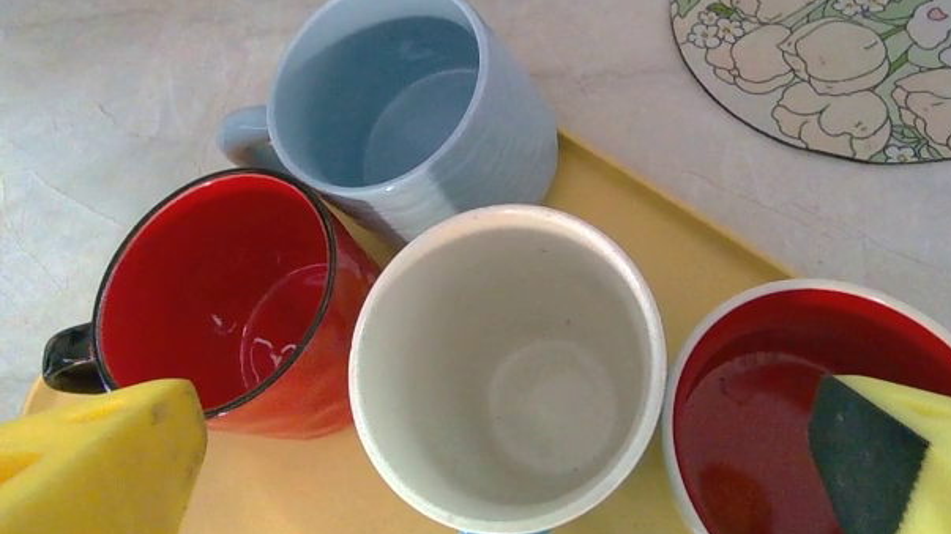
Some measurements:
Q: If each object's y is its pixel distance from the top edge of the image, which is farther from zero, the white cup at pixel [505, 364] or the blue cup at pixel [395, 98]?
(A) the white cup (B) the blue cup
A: (A) the white cup
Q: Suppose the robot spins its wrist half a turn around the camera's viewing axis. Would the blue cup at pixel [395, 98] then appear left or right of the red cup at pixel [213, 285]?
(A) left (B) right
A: (A) left
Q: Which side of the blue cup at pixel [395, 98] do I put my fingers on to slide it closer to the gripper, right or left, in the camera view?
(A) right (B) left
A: (B) left
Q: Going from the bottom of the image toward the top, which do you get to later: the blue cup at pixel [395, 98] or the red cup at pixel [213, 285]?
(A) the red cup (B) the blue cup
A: (B) the blue cup
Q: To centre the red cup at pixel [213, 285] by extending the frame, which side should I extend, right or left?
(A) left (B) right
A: (A) left
